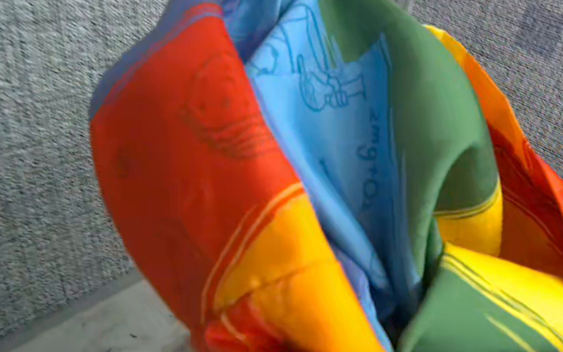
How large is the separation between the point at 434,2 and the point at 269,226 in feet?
2.47

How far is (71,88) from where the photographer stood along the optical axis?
504mm

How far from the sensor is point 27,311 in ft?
1.92

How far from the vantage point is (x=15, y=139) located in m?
0.50

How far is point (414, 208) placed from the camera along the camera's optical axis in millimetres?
88

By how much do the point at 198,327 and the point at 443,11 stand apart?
2.465 ft

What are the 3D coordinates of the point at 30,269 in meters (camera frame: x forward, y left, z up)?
(0.569, 0.270, -0.095)

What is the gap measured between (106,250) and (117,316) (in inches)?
3.43

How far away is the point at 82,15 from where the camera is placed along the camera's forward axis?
0.47 meters

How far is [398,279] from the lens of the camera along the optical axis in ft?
0.30

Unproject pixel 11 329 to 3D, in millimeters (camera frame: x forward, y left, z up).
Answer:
(580, 290, -158)

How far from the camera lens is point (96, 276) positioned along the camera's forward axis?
626 mm

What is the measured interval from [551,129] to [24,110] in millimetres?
716

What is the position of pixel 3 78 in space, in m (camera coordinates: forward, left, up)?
(0.464, 0.249, 0.088)

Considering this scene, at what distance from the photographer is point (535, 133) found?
25.03 inches

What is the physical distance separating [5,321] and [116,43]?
317 millimetres

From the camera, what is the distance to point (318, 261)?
0.08 m
